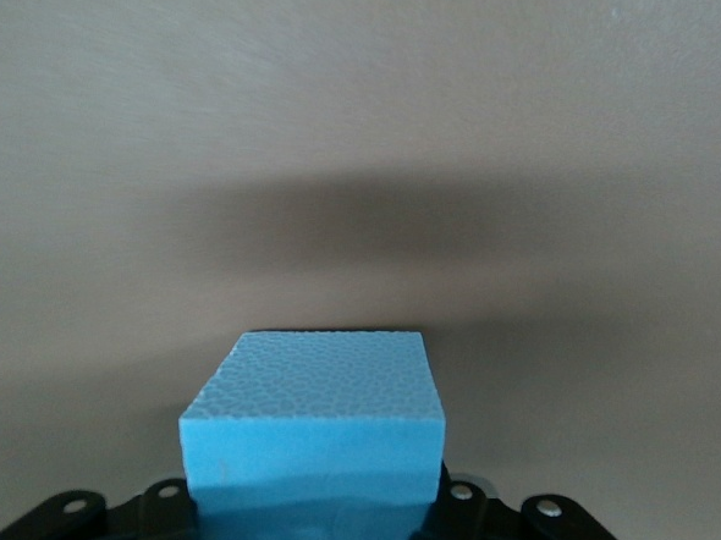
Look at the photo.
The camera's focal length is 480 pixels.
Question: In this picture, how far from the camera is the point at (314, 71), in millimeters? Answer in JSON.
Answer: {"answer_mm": 138}

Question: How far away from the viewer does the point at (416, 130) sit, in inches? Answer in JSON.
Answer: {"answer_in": 5.7}

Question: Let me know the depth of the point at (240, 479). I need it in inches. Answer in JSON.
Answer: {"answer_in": 4.3}

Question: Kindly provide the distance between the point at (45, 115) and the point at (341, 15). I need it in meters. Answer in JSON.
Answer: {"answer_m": 0.090}

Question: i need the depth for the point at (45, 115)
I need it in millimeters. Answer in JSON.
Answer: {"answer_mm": 135}

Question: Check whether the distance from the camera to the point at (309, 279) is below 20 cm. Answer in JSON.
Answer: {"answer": true}

